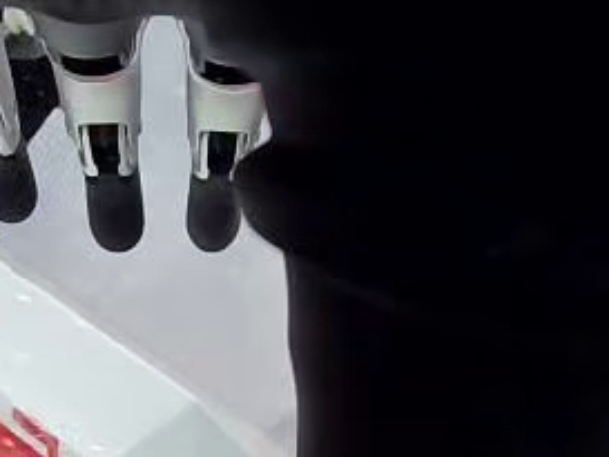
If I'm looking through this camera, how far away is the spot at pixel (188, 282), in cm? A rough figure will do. The camera is 58 cm from the spot at pixel (188, 282).
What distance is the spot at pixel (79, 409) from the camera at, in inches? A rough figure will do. 16 in from the camera.
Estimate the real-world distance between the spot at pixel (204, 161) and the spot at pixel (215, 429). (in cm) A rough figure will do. It comes to 35 cm.
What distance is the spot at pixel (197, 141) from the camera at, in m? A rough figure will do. Looks like 0.17 m.
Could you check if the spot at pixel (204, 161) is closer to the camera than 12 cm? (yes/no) no
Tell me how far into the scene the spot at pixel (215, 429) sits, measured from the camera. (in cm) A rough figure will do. The depth is 48 cm.
